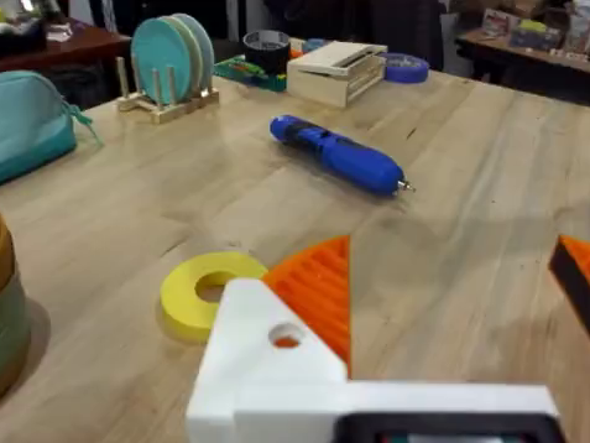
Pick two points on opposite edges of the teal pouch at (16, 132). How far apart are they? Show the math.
Physical size ≈ 11.2 cm
Endpoints: (6, 71), (24, 173)
Size in the image = √((24 − 6)² + (173 − 71)²) = 104 px
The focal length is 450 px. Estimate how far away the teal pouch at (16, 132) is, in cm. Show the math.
Distance from the camera = focal length × physical size / size in the image = 450 × 11.2 / 104 = 48.5 cm
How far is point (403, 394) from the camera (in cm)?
9.9
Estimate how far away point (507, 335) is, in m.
0.37
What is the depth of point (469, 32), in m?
1.71
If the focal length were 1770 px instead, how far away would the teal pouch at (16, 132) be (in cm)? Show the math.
Distance from the camera = focal length × physical size / size in the image = 1770 × 11.2 / 104 = 190.6 cm
